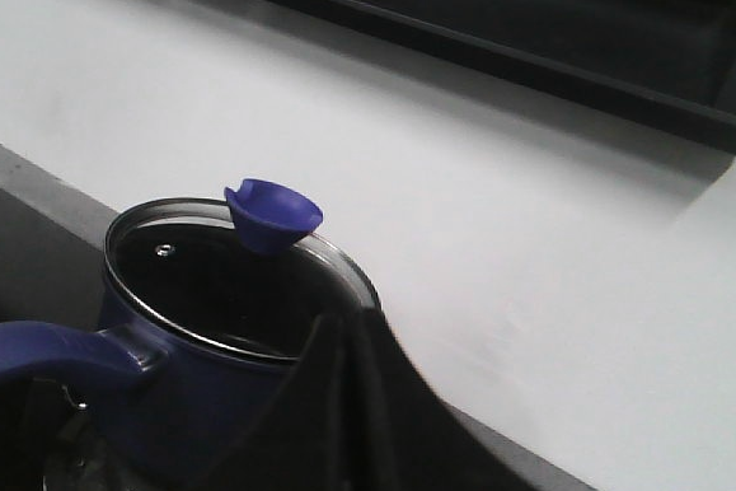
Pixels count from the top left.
closest to lens, the dark range hood at [623, 19] or the blue knob	the blue knob
breadth of the blue knob	50 mm
